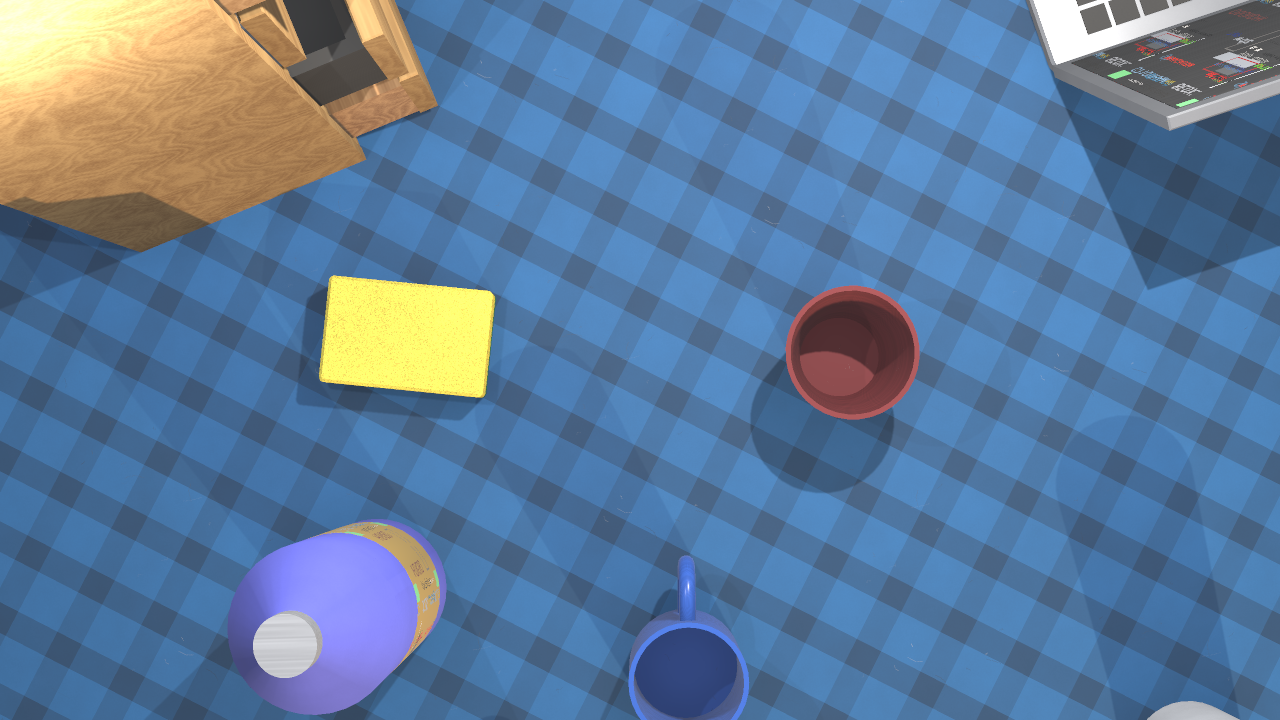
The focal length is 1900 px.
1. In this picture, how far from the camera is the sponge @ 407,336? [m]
about 1.175 m
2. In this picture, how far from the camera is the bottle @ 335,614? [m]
about 0.925 m
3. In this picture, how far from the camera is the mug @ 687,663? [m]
about 1.194 m
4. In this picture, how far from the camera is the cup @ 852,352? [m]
about 1.201 m
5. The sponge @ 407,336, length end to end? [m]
about 0.103 m
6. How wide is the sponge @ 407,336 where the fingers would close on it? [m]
about 0.066 m
